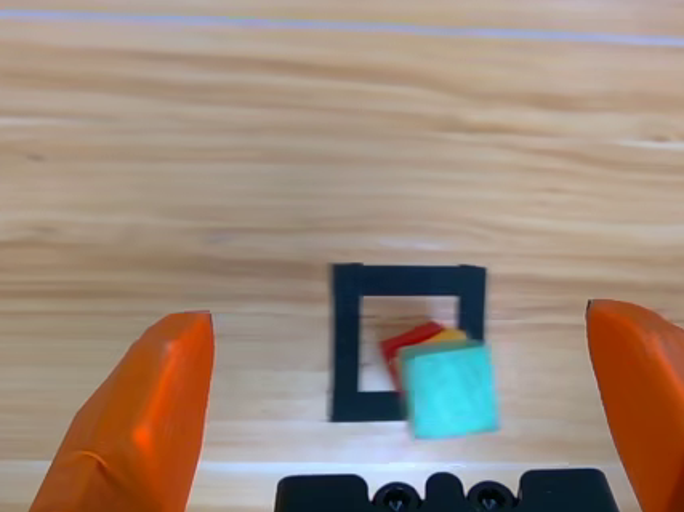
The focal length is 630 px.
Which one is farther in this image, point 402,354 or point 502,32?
point 502,32

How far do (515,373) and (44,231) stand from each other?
0.32 meters

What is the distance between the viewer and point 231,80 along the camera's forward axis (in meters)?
0.41

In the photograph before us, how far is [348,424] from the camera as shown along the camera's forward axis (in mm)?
406

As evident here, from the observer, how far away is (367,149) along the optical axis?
1.352ft

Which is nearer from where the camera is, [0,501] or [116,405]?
[116,405]

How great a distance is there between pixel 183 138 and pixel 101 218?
73mm

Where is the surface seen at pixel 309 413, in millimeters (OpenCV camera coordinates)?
(-21, 103, 405)

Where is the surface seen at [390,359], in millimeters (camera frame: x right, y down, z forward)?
(32, 67, 407)

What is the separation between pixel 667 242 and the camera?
1.361 ft

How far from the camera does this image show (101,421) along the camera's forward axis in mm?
100

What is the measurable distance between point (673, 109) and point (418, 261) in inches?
7.85

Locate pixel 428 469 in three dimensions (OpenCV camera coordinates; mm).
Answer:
(57, 141, 405)

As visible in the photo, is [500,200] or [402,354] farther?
[500,200]

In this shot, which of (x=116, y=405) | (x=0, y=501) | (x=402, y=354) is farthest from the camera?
(x=0, y=501)

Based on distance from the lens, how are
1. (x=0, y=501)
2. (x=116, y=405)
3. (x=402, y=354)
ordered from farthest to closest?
1. (x=0, y=501)
2. (x=402, y=354)
3. (x=116, y=405)

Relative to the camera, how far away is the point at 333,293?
40.8 centimetres

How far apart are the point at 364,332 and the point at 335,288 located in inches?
1.33

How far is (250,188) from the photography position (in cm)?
41.0

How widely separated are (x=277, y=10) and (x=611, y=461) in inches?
14.54

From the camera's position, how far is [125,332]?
1.326ft

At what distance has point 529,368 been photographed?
16.13 inches

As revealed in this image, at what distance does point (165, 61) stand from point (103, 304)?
160mm
